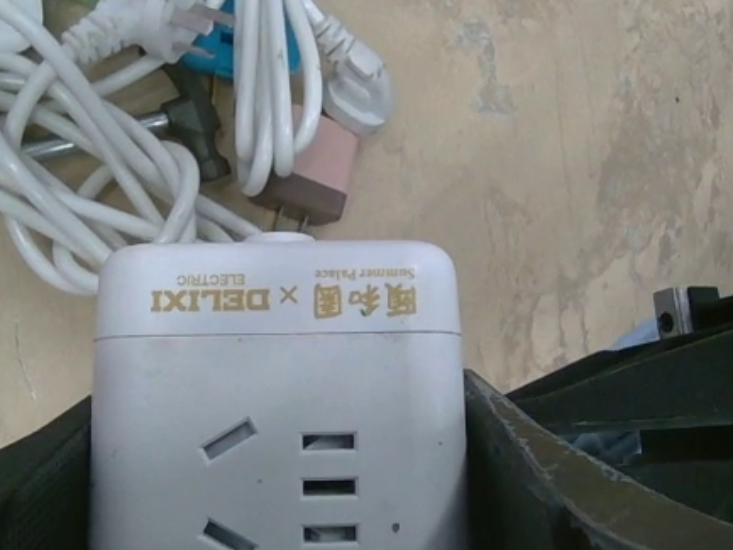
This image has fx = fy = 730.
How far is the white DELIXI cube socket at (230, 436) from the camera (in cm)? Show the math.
Real size ≈ 5.4 cm
Edge pixels: (91, 440), (463, 430)
Apparent size = √((463 − 91)² + (440 − 430)²) = 372 px
Distance from the camera = focal length × real size / apparent size = 730 × 5.4 / 372 = 10.6 cm
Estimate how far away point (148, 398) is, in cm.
10.4
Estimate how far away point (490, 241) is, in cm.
41.0
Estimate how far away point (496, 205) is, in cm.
41.3
